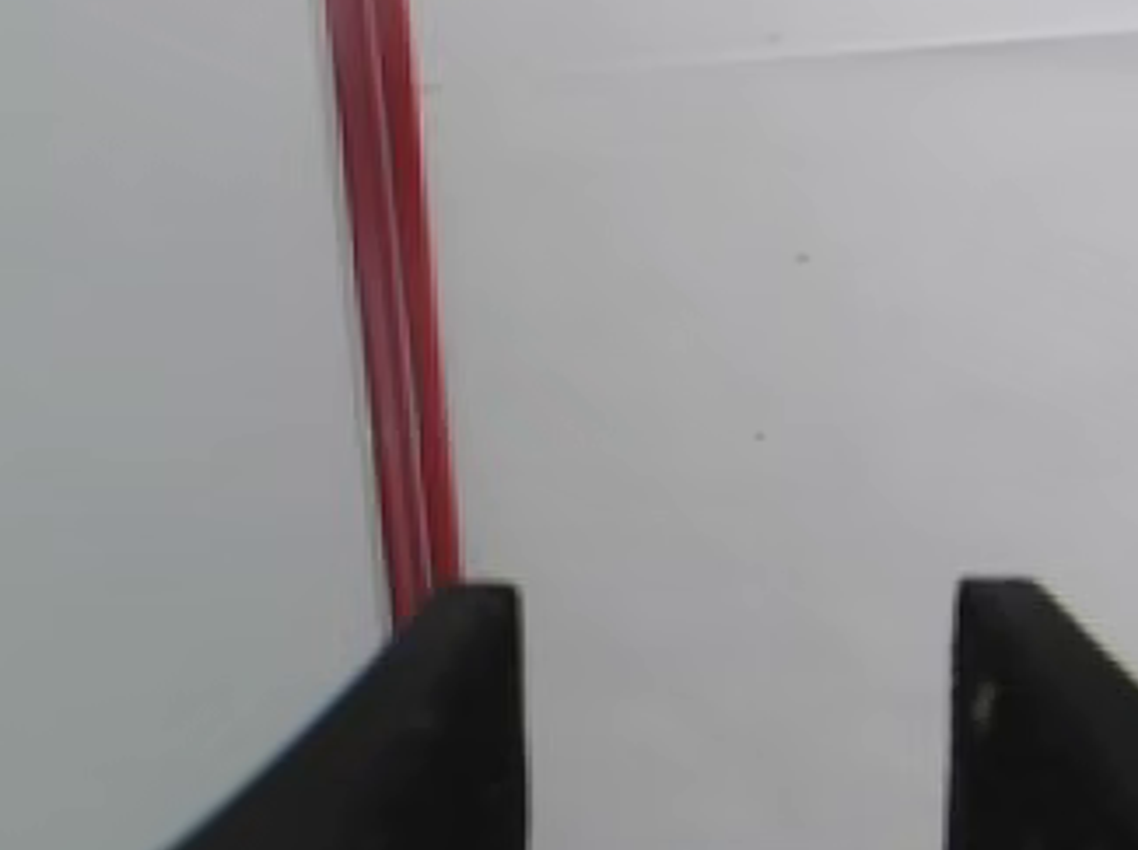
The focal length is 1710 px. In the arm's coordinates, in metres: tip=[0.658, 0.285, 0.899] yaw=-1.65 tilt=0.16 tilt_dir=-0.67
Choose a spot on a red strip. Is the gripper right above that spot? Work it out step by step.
Red strip: at (379, 82)
Where the gripper would land: (651, 304)
Error right in the image ≈ -0.036 m
Error up in the image ≈ 0.031 m
Image right, in the arm's axes = (cos(yaw), sin(yaw)) = (cos(-1.65), sin(-1.65)) = (-0.079, -0.997)
Image up, in the arm's axes = (-sin(yaw), cos(yaw)) = (0.997, -0.079)
Move = error right × image right + error up × image up = -0.036 × (-0.079, -0.997) + 0.031 × (0.997, -0.079) = (0.034, 0.033) m
Goal = tip + move = (0.658, 0.285) + (0.034, 0.033) = (0.692, 0.318) m
Distance to move = √(0.034² + 0.033²) = 0.047 m
Lined up (within 0.02 m)? 0.047 ≥ 0.02, so no
